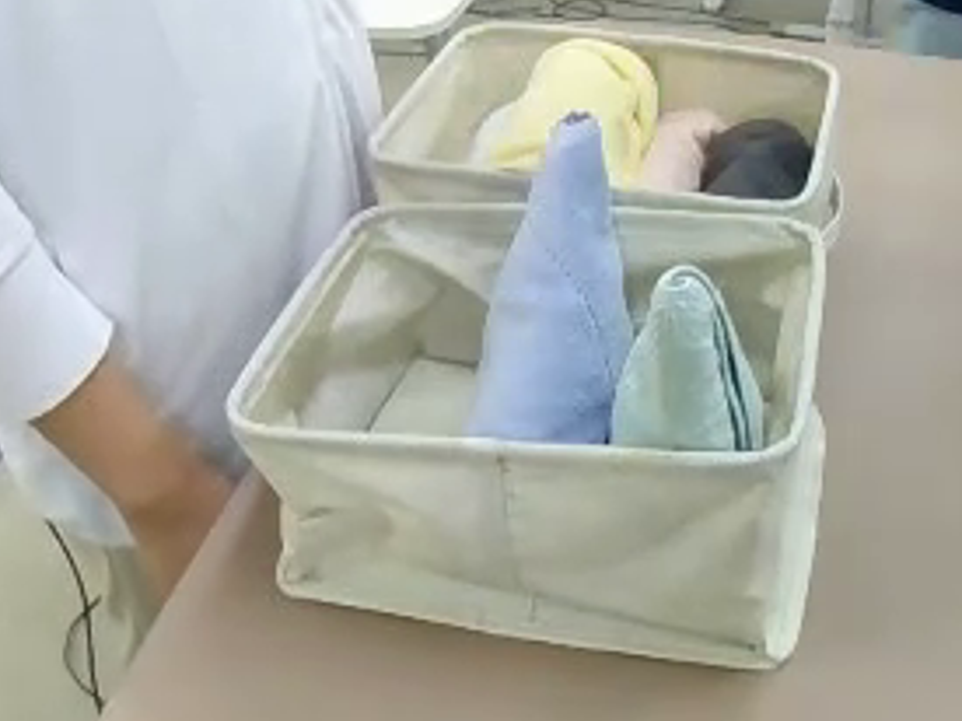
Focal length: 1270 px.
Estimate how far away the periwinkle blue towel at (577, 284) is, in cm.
67.1
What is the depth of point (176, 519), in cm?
77.1
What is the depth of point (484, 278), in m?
0.74
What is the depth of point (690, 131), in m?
0.90
